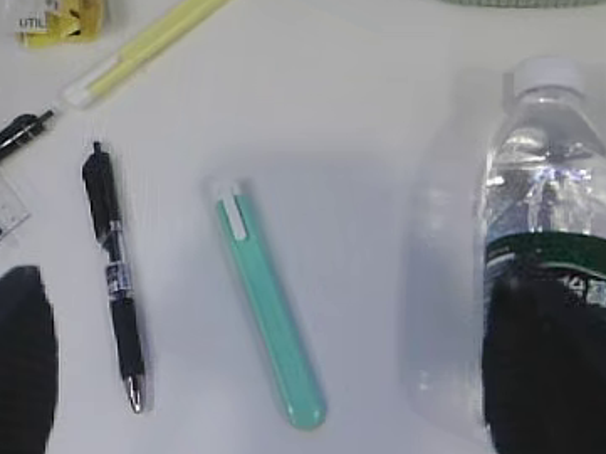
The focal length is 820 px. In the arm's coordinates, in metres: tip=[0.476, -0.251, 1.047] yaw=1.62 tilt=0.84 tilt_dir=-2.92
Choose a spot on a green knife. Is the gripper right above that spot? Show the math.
Green knife: at (269, 298)
Where the gripper would land: (371, 404)
Error right in the picture ≈ -0.045 m
Error up in the picture ≈ 0.048 m
Picture right, in the arm's axes = (cos(yaw), sin(yaw)) = (cos(1.62), sin(1.62)) = (-0.049, 0.999)
Picture up, in the arm's axes = (-sin(yaw), cos(yaw)) = (-0.999, -0.049)
Move = error right × picture right + error up × picture up = -0.045 × (-0.049, 0.999) + 0.048 × (-0.999, -0.049) = (-0.046, -0.047) m
New position = tip + move = (0.476, -0.251) + (-0.046, -0.047) = (0.430, -0.298) m
Length of the move = √((-0.046)² + (-0.047)²) = 0.066 m
Lined up (within 0.02 m)? 0.066 ≥ 0.02, so no
